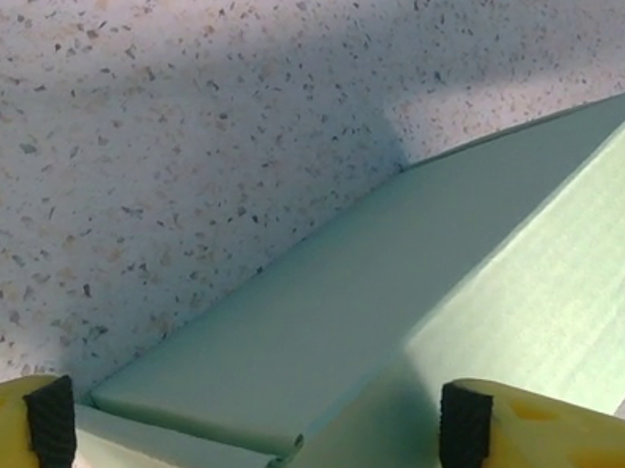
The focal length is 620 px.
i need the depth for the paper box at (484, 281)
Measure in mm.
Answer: About 117 millimeters.
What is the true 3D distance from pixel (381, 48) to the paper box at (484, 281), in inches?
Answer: Close to 6.1 inches.
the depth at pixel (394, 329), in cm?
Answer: The camera is 10.9 centimeters from pixel (394, 329).
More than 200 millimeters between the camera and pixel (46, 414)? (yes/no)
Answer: no
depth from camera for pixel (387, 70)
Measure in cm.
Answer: Approximately 24.8 centimeters.
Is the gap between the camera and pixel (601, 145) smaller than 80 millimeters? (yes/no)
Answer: no
